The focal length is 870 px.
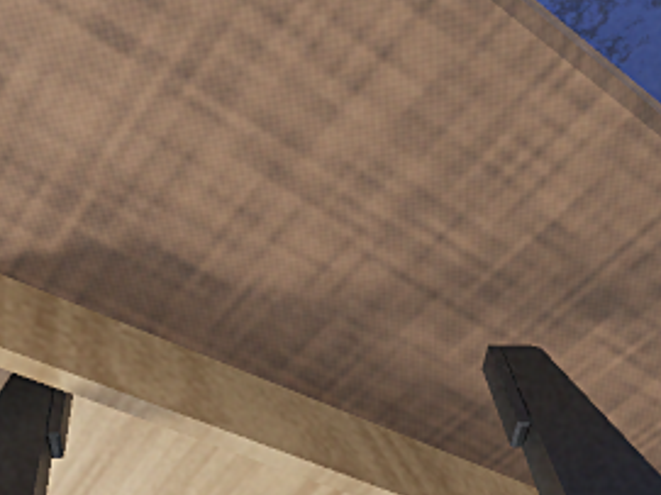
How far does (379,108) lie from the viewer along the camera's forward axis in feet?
0.374

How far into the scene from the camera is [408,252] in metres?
0.128

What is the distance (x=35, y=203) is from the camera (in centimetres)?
11.3

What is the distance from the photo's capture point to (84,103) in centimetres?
10.7

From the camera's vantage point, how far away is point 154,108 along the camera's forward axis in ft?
0.356

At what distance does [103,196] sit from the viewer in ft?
0.375
